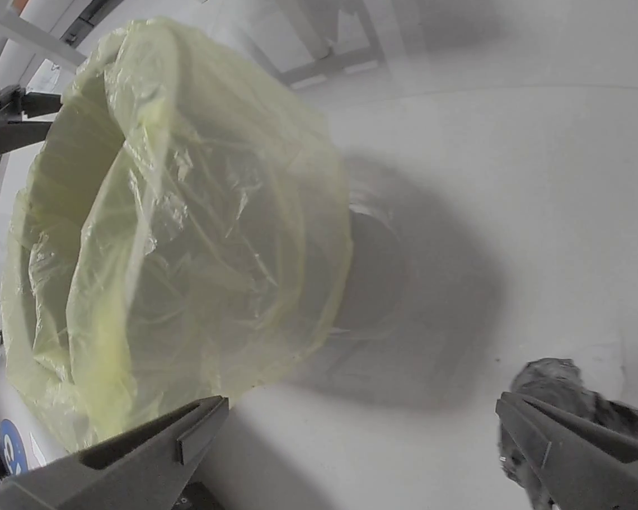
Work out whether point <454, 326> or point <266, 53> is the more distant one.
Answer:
When point <454, 326> and point <266, 53> are compared by camera distance, the farther is point <266, 53>.
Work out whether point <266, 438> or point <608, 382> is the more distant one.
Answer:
When point <266, 438> and point <608, 382> are compared by camera distance, the farther is point <266, 438>.
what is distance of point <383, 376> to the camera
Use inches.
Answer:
Measured from the camera, point <383, 376> is 11.0 in away.
